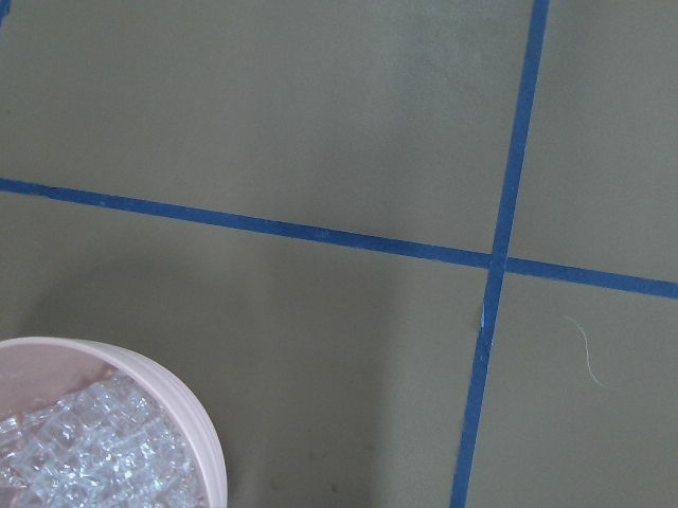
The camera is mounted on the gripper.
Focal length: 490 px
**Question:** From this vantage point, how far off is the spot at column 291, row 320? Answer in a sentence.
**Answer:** The camera is separated from the spot at column 291, row 320 by 349 mm.

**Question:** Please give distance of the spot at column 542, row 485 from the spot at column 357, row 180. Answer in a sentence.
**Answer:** Measured point to point, the spot at column 542, row 485 and the spot at column 357, row 180 are 240 mm apart.

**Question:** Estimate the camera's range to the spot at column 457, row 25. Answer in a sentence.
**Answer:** From where the picture was taken, the spot at column 457, row 25 is about 338 mm away.

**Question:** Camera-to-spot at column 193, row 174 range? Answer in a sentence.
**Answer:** The estimated depth of the spot at column 193, row 174 from the camera is 361 mm.

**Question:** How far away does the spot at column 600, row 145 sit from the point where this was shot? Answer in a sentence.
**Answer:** The distance between the lens and the spot at column 600, row 145 is 324 mm.

